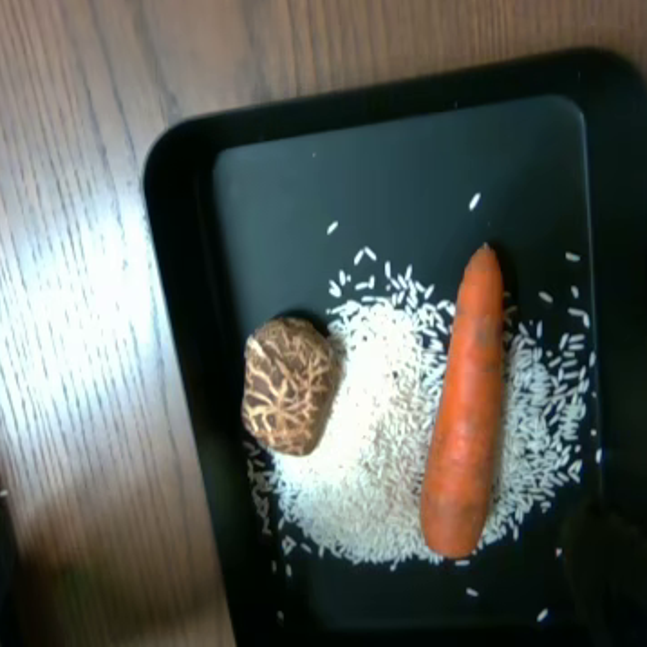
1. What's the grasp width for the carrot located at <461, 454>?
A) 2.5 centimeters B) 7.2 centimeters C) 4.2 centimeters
A) 2.5 centimeters
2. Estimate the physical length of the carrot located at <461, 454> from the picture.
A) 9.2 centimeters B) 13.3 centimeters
B) 13.3 centimeters
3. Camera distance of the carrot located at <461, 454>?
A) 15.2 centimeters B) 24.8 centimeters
B) 24.8 centimeters
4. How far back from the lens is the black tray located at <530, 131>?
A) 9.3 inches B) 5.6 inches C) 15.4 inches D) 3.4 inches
A) 9.3 inches
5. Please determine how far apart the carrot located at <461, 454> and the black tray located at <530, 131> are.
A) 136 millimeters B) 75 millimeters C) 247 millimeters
A) 136 millimeters
